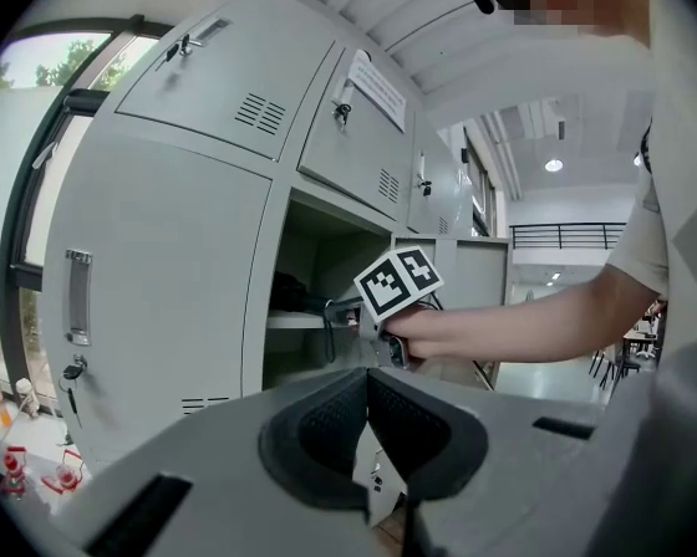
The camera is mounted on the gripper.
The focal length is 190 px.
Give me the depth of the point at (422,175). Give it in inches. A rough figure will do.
19 in
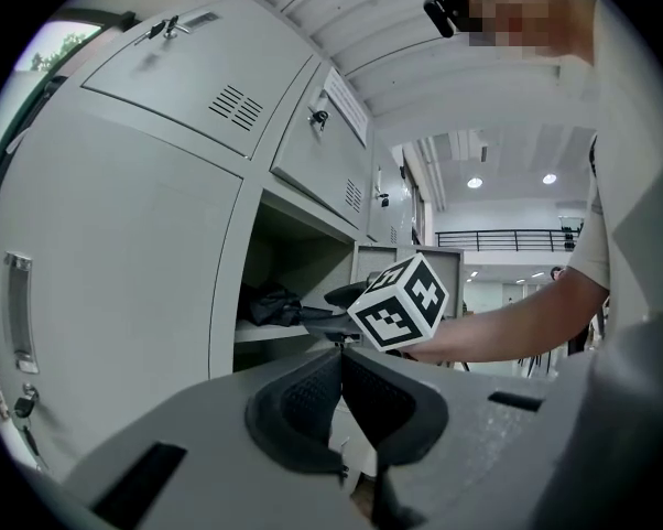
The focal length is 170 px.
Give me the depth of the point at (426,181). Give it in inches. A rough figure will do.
174 in
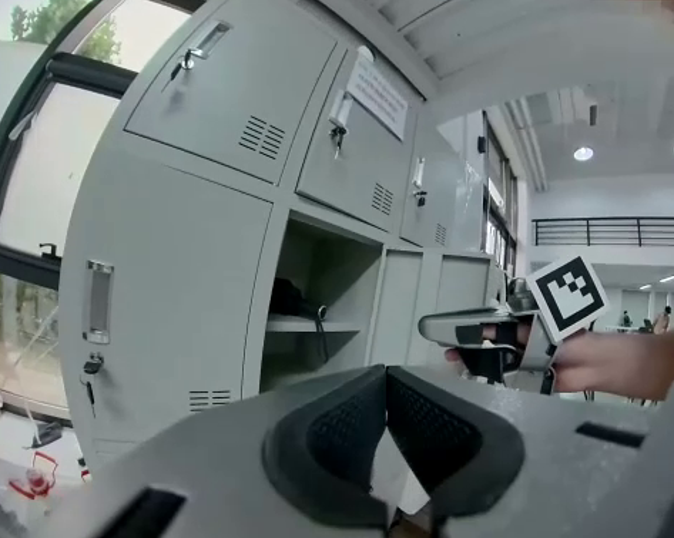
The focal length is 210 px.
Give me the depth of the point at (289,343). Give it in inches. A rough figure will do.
32 in
